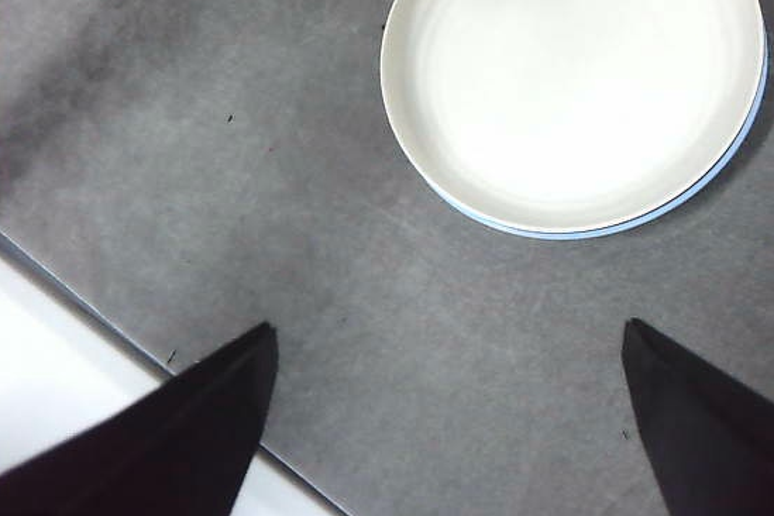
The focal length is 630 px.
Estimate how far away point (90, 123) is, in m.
0.466
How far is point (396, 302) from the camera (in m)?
0.359
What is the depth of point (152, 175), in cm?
43.5
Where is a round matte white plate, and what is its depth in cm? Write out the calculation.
Pixel: (574, 61)
Edges: (388, 111), (758, 6)
Apparent span = sqrt((758 - 388)**2 + (111 - 6)**2) = 385 px
True span ~ 20.5 cm
Depth = focal length * true span / apparent span = 630 * 20.5 / 385 = 33.5 cm
